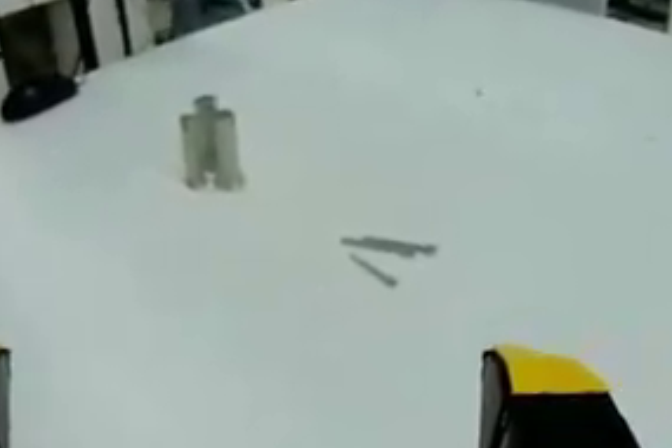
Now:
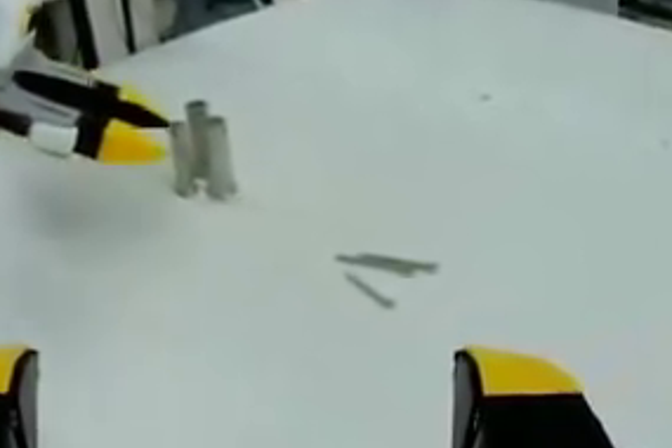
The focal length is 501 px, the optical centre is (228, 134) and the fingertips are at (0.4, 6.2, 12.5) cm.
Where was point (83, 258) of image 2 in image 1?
[94, 245]
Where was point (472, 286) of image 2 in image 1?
[472, 270]
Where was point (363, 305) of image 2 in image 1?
[367, 286]
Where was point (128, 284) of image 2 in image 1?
[140, 268]
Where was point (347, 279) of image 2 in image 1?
[352, 260]
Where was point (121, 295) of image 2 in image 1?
[133, 279]
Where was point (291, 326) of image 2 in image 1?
[300, 306]
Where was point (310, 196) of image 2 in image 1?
[313, 186]
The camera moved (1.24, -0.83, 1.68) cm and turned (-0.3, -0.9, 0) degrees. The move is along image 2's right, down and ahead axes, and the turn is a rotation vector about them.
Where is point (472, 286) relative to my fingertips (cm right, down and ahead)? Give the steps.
Same point in image 1: (472, 270)
Lens distortion: too large to triangulate
Depth ≈ 27.9 cm
Right of the camera ≈ 15.4 cm
Down from the camera ≈ 9.6 cm
From the fingertips = (right, down, depth) - fingertips = (15.4, 9.6, 27.9) - (0.4, 6.2, 12.5) = (15.0, 3.4, 15.4) cm
Between the fingers? no
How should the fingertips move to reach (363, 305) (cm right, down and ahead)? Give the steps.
Same point in image 1: (367, 286)
Lens distortion: too large to triangulate
Depth ≈ 28.1 cm
Right of the camera ≈ 8.1 cm
Down from the camera ≈ 10.3 cm
From the fingertips = (right, down, depth) - fingertips = (8.1, 10.3, 28.1) - (0.4, 6.2, 12.5) = (7.7, 4.1, 15.6) cm
Between the fingers? no
